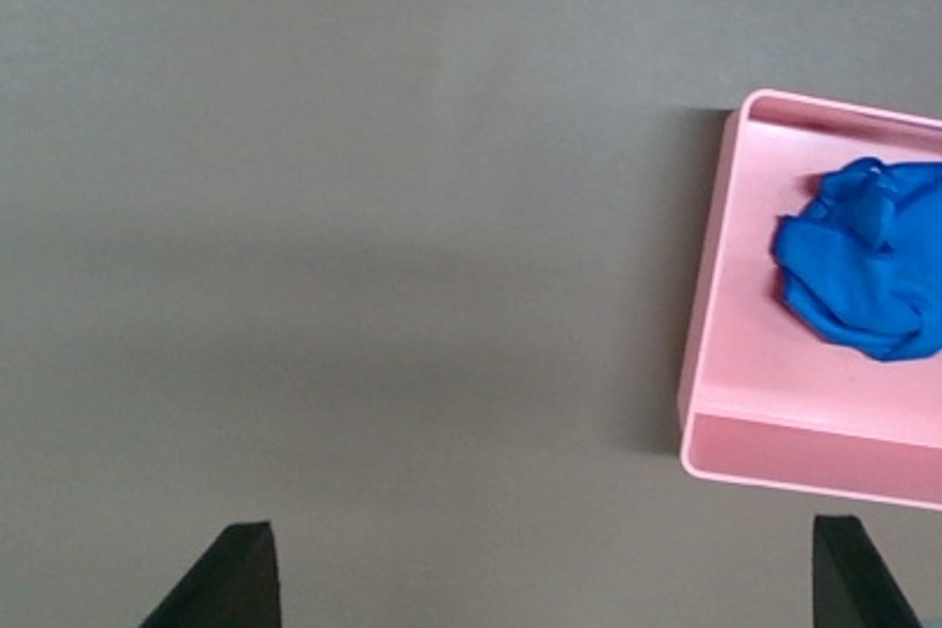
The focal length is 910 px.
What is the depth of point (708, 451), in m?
0.596
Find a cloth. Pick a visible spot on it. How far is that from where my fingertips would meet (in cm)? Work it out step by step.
Where the fingertips would meet: pixel (545, 535), depth ≈ 16.4 cm
Cloth: pixel (877, 261), depth ≈ 59.9 cm
Ahead = object depth - fingertip depth = 59.9 - 16.4 = 43.5 cm
Right of the fingertips ≈ 19.1 cm
Down from the fingertips ≈ -2.3 cm
Distance = √(ahead² + right² + down²) = √(43.5² + 19.1² + (-2.3)²) = 47.6 cm
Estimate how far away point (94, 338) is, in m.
0.638
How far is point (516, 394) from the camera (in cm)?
65.5
